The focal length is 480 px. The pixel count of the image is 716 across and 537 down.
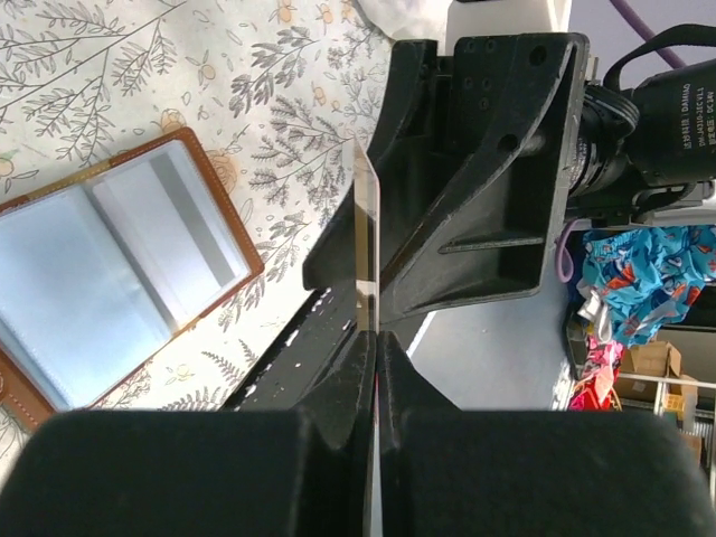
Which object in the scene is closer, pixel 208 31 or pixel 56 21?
pixel 56 21

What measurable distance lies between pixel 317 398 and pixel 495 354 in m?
0.573

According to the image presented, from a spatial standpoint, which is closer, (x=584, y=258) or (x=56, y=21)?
(x=56, y=21)

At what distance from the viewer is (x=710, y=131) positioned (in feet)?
0.659

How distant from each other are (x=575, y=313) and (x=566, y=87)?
30.09 inches

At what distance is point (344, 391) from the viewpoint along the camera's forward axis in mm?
92

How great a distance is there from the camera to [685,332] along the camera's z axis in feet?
13.614

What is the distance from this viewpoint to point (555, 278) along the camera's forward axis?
31.75 inches

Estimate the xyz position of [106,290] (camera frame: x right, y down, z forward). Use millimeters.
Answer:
(-129, 11, 254)

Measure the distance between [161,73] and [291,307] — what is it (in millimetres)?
174

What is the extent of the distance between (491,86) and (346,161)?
22.8 cm

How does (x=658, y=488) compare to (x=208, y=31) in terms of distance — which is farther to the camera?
(x=208, y=31)

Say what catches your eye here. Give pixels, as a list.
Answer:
- card [365,236]

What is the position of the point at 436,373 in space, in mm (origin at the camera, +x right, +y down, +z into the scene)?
(85, 113, 513)

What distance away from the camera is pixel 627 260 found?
0.770m

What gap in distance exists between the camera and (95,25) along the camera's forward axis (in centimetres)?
26.1

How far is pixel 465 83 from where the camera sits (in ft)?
0.662

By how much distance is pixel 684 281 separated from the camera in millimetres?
790
